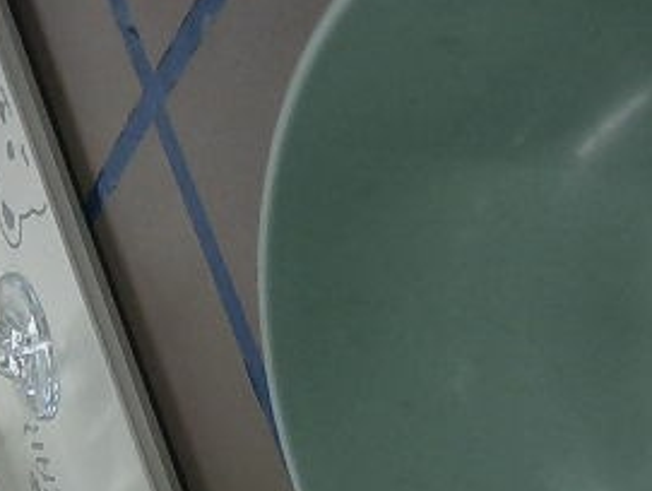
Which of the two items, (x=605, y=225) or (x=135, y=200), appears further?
(x=135, y=200)

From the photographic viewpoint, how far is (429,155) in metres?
0.19

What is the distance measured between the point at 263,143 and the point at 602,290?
129 millimetres

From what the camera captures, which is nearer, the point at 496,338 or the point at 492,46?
the point at 492,46

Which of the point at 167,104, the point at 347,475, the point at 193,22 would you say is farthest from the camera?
the point at 167,104

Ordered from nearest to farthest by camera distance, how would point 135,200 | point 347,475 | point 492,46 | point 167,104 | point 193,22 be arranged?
1. point 492,46
2. point 347,475
3. point 193,22
4. point 167,104
5. point 135,200

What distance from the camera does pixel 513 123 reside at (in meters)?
0.19

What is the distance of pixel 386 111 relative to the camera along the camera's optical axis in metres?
0.19

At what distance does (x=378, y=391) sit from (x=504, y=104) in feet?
0.18

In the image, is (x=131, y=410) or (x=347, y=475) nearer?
(x=347, y=475)

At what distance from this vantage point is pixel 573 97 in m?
0.19

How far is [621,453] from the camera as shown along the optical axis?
0.647 ft

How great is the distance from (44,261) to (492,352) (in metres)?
0.30

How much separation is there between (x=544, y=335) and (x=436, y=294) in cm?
2.0

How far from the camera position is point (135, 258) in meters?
0.39

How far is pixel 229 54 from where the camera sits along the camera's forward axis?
0.31m

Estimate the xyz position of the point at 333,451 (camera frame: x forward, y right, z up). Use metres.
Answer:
(0.204, 0.001, -0.038)

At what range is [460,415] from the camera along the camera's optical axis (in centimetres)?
20.6

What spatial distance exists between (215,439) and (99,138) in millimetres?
115

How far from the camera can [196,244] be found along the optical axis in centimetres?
34.7

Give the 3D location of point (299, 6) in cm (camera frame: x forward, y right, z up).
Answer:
(27.8, -0.7, 5.7)

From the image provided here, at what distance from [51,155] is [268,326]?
237 millimetres

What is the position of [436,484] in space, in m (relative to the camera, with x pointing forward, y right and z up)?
(0.203, 0.020, -0.043)
